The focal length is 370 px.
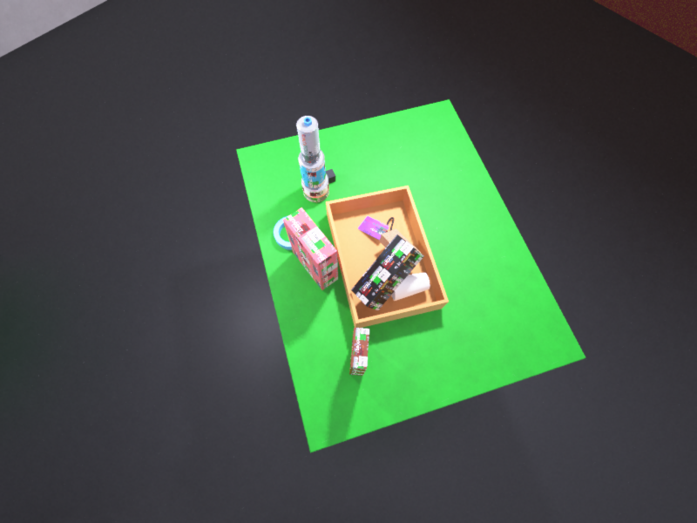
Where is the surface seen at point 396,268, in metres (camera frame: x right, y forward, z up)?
(0.125, 0.961, -0.019)

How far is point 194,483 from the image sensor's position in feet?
5.645

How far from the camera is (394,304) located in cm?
108.4

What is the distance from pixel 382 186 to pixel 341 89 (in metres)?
1.692

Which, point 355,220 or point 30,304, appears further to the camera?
point 30,304

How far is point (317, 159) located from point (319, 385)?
2.034 feet

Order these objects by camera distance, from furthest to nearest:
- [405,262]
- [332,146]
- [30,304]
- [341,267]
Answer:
1. [30,304]
2. [332,146]
3. [341,267]
4. [405,262]

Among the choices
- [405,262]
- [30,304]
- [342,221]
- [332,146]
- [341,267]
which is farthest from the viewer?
[30,304]

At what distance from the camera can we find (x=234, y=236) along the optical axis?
2187mm

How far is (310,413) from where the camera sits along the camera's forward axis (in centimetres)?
97.5

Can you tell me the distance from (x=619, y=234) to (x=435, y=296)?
1799 mm

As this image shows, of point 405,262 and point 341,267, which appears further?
point 341,267

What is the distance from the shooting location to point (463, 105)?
258.1 centimetres

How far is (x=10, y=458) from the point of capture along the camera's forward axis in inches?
68.77

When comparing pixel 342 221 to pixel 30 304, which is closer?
pixel 342 221

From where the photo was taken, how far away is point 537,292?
1107 millimetres

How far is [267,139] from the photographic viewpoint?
2.453 meters

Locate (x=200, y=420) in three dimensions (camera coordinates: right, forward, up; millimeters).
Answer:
(-721, 1819, -776)

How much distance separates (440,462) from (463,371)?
998mm

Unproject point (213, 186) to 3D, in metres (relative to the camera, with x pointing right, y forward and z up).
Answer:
(-0.835, 2.311, 0.462)

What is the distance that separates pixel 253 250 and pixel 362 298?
131.6 cm

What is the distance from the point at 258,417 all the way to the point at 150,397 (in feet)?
1.807

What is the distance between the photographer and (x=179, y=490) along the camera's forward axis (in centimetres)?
171.0
